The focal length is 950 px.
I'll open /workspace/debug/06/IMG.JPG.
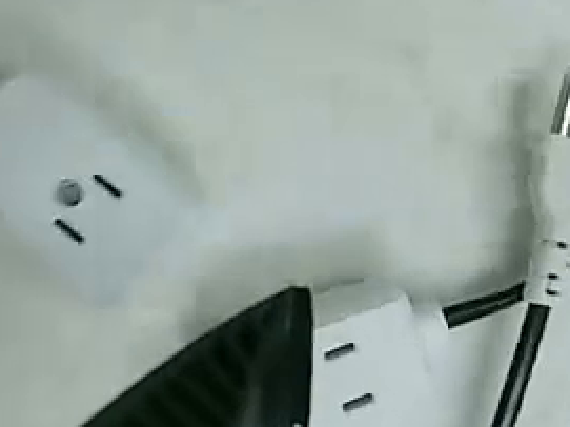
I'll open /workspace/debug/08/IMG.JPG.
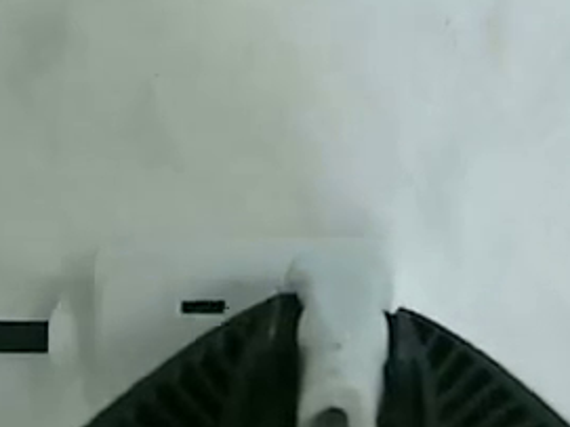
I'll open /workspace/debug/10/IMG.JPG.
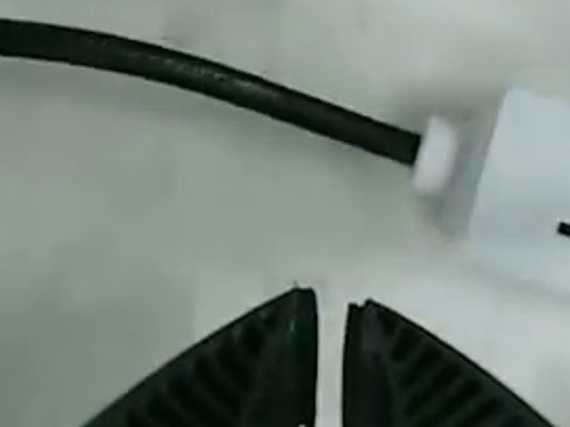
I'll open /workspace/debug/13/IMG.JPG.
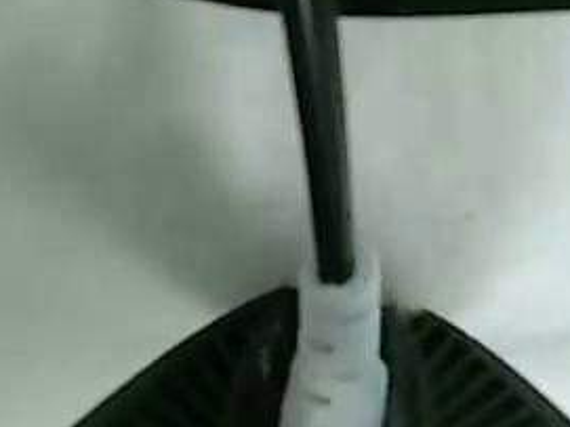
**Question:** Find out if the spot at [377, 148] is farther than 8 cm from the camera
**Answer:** Yes

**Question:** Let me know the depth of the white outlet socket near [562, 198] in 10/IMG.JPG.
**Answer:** Estimated at 14.8 cm.

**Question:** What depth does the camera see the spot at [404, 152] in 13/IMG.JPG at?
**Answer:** Around 11.0 cm.

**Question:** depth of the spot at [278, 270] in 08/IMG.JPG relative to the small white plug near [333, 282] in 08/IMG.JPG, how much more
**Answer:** It's 2.6 cm farther away.

